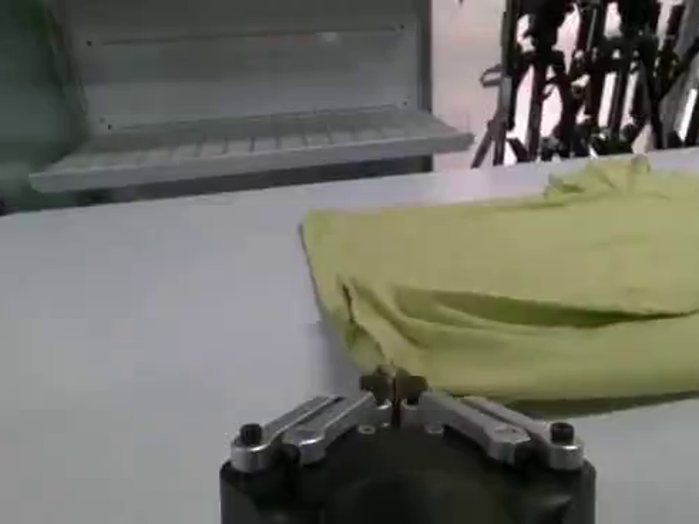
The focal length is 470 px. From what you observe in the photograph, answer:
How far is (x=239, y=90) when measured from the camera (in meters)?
1.243

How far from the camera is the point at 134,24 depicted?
3.748 ft

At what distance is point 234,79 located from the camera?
1.230 metres

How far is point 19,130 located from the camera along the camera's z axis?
0.927 metres

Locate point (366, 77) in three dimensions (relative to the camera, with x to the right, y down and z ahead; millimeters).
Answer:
(47, -504, 1289)

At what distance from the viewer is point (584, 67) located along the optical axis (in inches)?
40.83

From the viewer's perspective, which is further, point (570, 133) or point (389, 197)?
point (570, 133)

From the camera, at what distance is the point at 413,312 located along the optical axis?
11.65 inches

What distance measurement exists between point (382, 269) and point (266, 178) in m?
1.020

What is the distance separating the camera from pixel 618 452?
20.1 cm

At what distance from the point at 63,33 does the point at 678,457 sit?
4.527 ft

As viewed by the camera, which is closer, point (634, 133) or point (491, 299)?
point (491, 299)

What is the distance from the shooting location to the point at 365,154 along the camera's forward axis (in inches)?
39.86

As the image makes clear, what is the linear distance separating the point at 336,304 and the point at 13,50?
101.2cm

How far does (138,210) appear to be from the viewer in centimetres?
52.0

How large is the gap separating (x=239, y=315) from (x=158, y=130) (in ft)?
3.412

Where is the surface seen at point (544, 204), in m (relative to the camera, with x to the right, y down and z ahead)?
(0.190, -0.056, 0.452)

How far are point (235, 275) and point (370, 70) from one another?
3.489 feet

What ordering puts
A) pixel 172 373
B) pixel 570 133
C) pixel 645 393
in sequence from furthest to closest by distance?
pixel 570 133 > pixel 172 373 > pixel 645 393

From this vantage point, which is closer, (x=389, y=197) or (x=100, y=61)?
(x=389, y=197)

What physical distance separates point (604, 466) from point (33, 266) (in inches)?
17.45

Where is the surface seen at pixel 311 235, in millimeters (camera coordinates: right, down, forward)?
(-33, -23, 409)

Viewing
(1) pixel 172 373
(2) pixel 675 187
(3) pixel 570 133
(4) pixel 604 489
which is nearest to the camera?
(4) pixel 604 489
